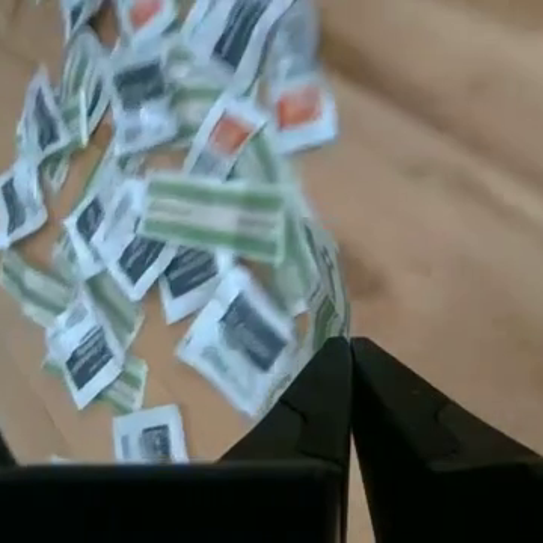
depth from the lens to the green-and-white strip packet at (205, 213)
24.1 centimetres
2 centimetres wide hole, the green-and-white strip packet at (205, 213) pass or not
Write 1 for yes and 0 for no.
0
